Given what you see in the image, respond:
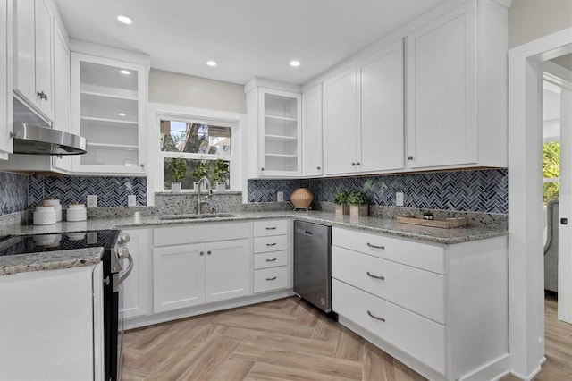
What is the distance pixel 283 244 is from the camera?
124 inches

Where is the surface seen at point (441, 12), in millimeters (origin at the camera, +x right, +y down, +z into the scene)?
(1044, -1201, 2016)

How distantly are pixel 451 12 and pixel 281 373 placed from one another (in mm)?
2597

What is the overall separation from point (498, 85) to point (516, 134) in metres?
0.33

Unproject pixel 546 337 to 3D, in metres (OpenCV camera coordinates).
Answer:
(2.02, 1.14, 2.32)

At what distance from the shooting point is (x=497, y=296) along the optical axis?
1.88 metres

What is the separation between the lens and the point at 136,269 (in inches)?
98.1

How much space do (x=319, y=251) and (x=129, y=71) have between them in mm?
2419

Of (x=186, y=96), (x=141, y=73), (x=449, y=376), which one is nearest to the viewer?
(x=449, y=376)

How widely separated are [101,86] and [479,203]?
332 cm

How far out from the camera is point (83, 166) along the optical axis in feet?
8.41

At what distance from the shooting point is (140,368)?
1961 millimetres

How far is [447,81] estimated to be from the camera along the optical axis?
78.0 inches

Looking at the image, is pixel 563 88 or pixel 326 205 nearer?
pixel 563 88

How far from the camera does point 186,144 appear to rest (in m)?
3.39

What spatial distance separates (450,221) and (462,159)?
0.47 m

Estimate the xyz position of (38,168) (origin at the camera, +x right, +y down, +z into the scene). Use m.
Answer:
(-1.67, -0.15, 2.02)

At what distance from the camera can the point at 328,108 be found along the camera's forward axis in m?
3.12

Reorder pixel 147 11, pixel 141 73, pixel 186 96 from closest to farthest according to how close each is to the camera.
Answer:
1. pixel 147 11
2. pixel 141 73
3. pixel 186 96

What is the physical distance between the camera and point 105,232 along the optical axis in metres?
1.94

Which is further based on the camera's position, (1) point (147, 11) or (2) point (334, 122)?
(2) point (334, 122)

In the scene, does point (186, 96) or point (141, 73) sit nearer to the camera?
point (141, 73)

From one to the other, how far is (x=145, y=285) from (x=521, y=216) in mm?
2821
